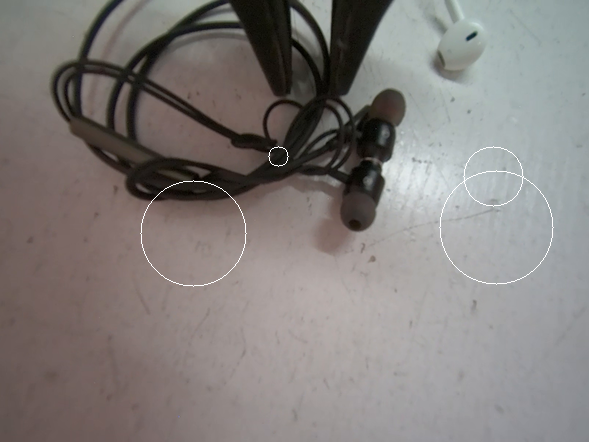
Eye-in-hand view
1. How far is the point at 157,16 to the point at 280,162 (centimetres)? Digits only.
8
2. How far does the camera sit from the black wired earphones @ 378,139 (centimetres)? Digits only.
8
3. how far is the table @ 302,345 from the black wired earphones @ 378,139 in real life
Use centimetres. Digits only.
7
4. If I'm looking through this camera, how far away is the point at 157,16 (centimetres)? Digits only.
10
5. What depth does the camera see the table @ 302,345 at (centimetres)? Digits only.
8
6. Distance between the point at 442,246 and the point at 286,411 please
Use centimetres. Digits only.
7
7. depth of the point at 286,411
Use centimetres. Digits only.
8
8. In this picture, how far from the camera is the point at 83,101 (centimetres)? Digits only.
9
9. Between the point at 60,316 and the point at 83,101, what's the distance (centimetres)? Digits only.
7
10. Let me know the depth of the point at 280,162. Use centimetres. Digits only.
8
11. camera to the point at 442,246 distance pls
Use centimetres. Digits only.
9
